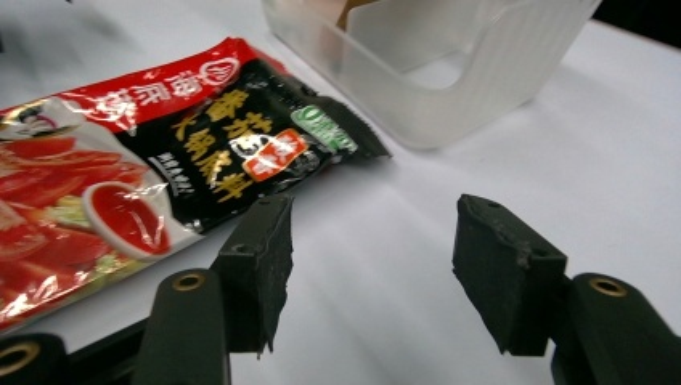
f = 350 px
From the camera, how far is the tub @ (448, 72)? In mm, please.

around 282 mm

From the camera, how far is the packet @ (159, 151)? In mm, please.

around 196 mm

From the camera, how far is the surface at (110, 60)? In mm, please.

around 291 mm

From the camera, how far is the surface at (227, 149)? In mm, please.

around 187 mm

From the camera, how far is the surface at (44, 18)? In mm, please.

around 337 mm

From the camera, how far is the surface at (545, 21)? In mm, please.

around 183 mm

